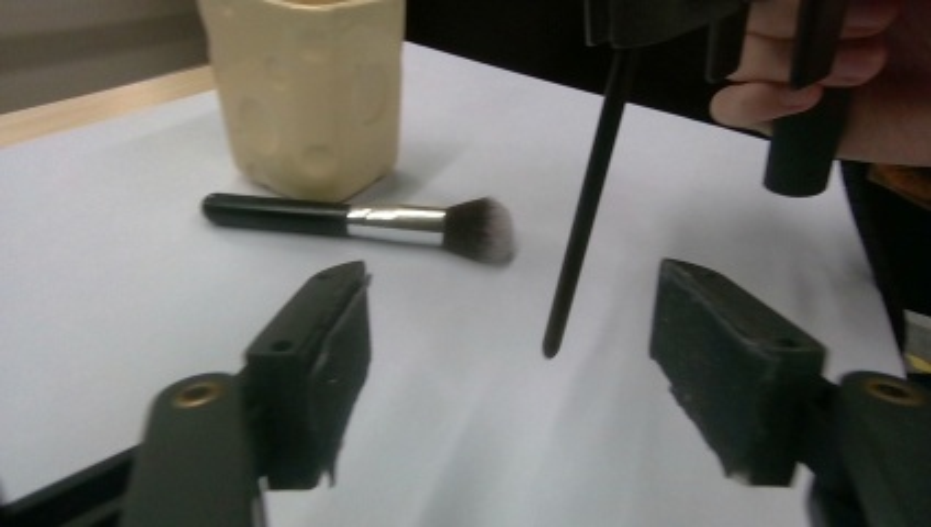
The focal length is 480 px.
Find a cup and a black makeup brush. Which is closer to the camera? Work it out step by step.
Cup: at (306, 53), depth ≈ 21.8 cm
Black makeup brush: at (466, 227), depth ≈ 24.8 cm
Compare the depths: 21.8 < 24.8
Answer: cup
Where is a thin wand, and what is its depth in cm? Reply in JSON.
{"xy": [624, 55], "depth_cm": 11.2}
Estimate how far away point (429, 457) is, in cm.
16.8
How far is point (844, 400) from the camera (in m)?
0.06
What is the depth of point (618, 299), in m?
0.25
